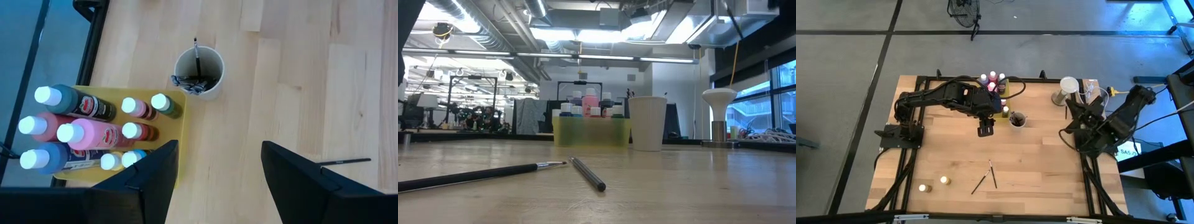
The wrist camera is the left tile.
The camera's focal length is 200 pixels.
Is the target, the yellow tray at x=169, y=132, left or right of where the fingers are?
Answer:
left
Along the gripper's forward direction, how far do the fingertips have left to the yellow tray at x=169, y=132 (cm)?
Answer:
30
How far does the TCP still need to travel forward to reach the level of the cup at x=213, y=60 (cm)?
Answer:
26
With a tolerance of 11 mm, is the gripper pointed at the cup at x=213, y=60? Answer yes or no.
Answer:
No
